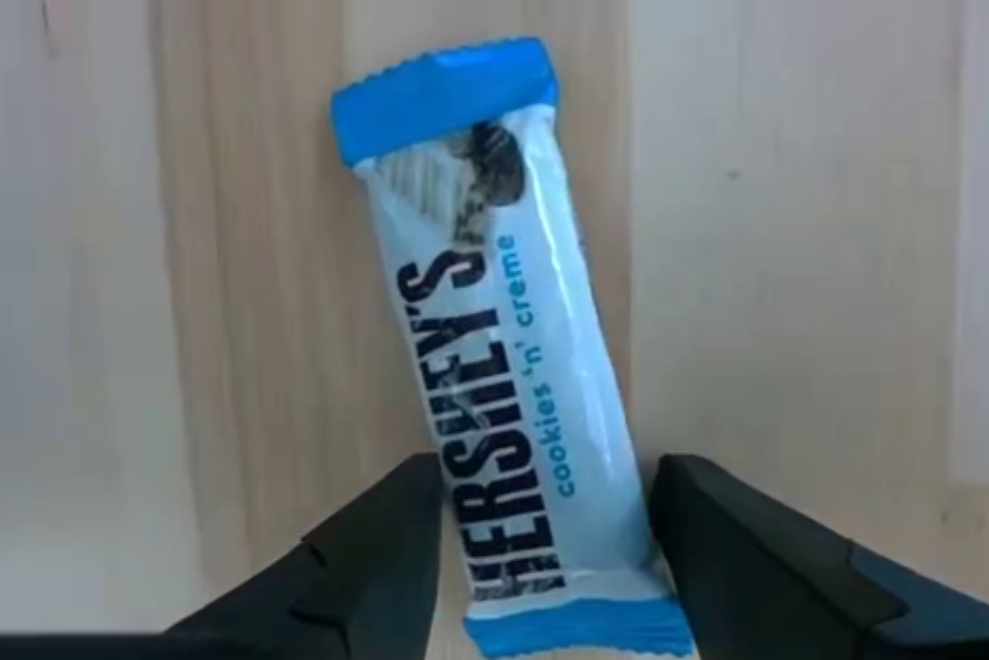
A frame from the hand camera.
Can you tell me how I should move the hand, sideways, vertically and forward or back, to get to the blue-and-white candy bar? (in centimeters) Leave out the unit. Use signs: + is right and down and forward. -> -1.1, -2.9, -0.2
